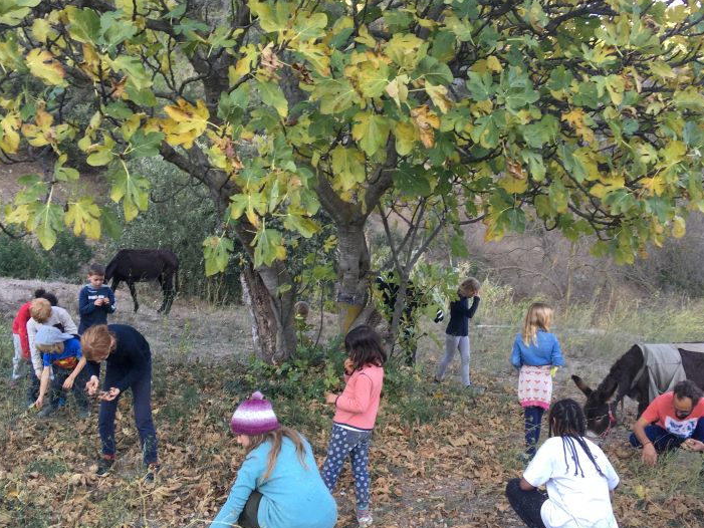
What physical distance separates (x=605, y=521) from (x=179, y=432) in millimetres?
3730

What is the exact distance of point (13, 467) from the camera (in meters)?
5.85

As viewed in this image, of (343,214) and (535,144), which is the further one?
(343,214)

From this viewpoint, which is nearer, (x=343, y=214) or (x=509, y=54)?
(x=509, y=54)

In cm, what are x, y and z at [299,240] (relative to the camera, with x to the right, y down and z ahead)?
(-75, -34, 1097)

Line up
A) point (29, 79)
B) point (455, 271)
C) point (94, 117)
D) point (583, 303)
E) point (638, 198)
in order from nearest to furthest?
point (94, 117) < point (638, 198) < point (29, 79) < point (455, 271) < point (583, 303)

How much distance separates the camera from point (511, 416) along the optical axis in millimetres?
8292

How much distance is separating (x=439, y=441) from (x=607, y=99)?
357 cm

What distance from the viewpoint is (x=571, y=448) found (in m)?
4.81

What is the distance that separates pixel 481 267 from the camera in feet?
68.0

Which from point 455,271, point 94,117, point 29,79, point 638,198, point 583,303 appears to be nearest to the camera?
point 94,117

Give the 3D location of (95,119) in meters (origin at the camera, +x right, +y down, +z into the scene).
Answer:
(-1.46, -0.82, 4.37)

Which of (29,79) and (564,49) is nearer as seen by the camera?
(564,49)

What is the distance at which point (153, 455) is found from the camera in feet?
19.3

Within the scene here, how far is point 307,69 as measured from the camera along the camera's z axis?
5.05m

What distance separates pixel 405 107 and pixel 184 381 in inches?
182

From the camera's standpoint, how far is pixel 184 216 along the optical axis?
1363 centimetres

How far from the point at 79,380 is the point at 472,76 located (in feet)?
15.1

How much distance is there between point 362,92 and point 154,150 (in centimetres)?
123

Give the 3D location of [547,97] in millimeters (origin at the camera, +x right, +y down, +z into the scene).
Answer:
(1524, -1294, 5893)

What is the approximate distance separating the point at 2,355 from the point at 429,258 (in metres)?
13.4

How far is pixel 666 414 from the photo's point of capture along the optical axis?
21.0 feet

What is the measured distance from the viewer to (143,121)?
16.2ft
